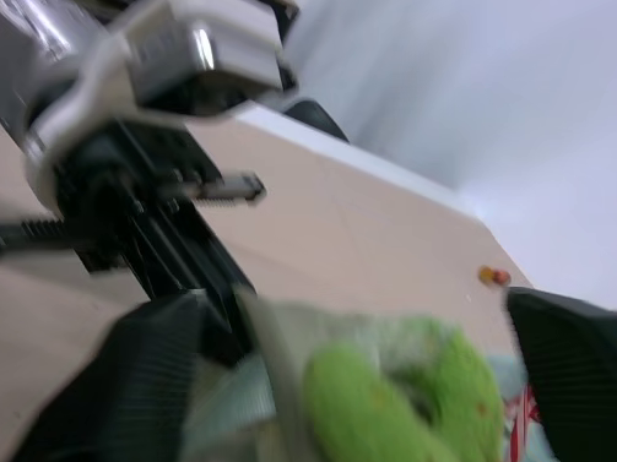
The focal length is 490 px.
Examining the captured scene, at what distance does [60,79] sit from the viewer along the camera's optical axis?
19.2 centimetres

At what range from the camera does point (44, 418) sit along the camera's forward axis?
2.46 inches

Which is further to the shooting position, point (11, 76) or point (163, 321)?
point (11, 76)

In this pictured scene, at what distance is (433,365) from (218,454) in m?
0.067

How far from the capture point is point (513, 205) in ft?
2.597

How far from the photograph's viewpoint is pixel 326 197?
61.9 cm

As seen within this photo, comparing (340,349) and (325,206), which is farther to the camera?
(325,206)

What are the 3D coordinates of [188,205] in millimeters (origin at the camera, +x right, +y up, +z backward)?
(-46, 10, -186)

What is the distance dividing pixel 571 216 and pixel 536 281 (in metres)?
0.108

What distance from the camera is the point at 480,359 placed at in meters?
0.135

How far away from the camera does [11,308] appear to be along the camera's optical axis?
0.269m

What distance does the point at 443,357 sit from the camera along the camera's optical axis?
0.131 m

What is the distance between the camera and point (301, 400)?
11.8 centimetres

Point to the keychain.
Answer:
(400, 431)

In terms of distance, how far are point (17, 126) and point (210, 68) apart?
0.116 metres

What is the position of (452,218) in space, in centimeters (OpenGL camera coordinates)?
(24.8, 2.1, -84.2)

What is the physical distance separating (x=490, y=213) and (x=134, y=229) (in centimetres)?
74.9

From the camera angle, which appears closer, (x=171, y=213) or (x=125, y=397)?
(x=125, y=397)
